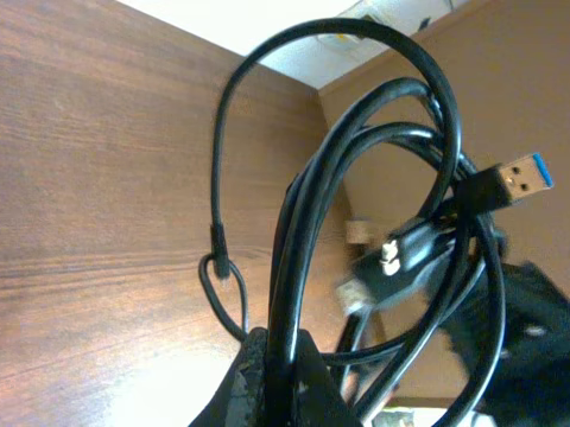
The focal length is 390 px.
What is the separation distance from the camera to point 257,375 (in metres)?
0.069

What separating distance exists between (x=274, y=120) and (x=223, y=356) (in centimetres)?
50.5

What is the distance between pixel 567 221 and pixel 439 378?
0.434m

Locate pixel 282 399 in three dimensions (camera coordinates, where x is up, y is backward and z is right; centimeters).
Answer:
(-3.7, -7.7, -0.1)

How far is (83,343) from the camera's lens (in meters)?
0.409

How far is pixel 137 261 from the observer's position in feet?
1.590

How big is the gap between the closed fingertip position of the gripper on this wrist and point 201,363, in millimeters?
466

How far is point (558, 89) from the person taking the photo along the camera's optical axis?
0.744 m

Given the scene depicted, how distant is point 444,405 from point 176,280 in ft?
2.274

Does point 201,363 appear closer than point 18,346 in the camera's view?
No

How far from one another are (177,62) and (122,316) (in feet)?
1.392

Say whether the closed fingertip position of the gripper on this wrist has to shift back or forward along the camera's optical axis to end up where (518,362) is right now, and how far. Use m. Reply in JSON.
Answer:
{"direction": "forward", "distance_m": 0.100}

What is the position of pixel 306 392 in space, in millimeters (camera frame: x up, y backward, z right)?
(-30, -64, 4)

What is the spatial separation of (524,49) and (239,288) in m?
0.742

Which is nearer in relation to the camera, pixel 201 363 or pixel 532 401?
pixel 532 401

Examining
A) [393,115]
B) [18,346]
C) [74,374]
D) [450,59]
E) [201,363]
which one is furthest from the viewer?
[393,115]

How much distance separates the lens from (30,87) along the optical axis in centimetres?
44.1

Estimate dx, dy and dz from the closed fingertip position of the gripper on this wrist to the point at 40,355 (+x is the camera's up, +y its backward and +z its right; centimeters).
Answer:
(-10.5, -28.0, -23.9)

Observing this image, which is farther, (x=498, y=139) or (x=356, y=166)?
(x=356, y=166)

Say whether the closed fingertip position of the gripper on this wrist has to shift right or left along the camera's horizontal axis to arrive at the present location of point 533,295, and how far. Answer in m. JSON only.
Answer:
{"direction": "right", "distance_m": 0.127}

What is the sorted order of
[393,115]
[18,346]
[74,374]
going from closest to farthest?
[18,346] → [74,374] → [393,115]

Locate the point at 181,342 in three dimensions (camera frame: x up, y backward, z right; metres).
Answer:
(-0.167, -0.501, -0.135)

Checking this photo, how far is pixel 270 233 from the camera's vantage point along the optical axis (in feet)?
2.336

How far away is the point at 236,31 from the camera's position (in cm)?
73.3

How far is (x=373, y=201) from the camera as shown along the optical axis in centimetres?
98.2

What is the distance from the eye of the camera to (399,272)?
17.5 centimetres

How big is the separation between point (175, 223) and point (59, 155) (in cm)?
16.8
